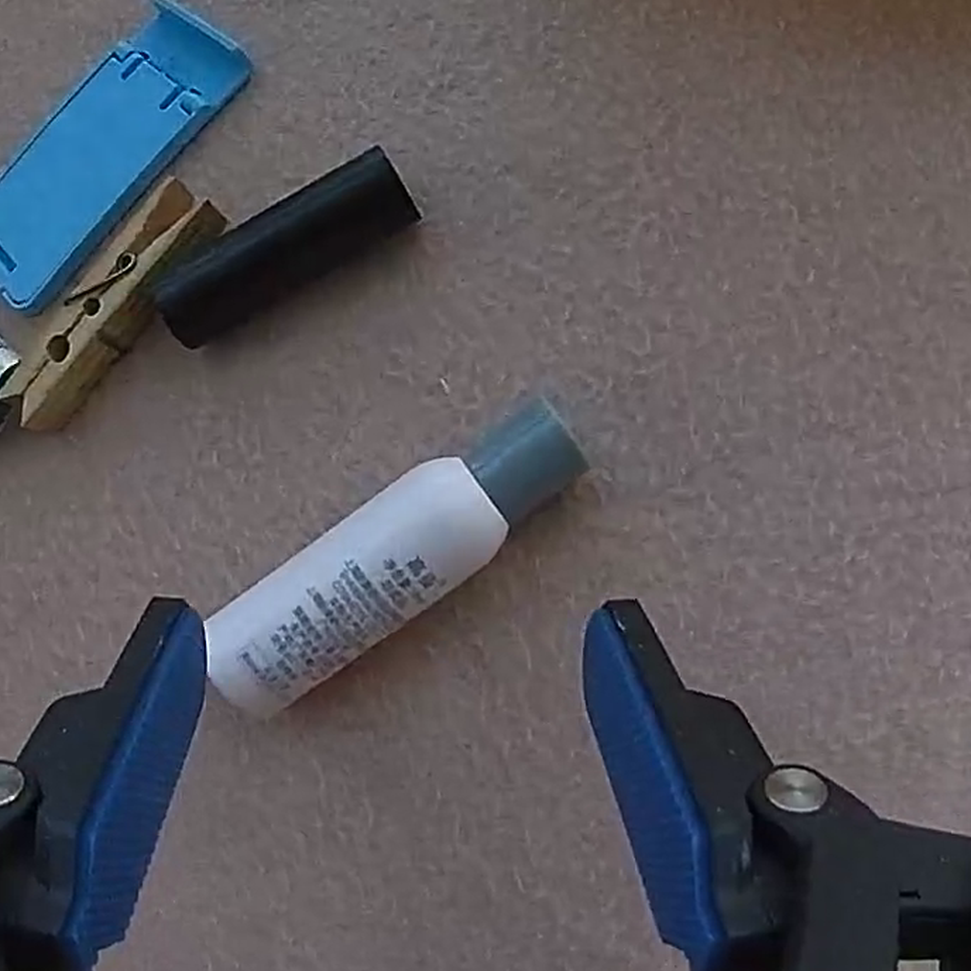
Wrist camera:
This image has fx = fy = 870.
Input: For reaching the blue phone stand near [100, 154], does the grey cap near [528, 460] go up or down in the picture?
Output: up
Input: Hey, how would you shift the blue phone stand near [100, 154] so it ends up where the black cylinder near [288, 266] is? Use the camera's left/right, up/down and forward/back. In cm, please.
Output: right: 4.7 centimetres; down: 3.1 centimetres; back: 2.7 centimetres
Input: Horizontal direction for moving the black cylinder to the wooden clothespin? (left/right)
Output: left
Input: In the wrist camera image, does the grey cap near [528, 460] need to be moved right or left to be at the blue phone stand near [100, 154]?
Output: left
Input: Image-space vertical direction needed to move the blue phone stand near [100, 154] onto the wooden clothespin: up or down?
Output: down
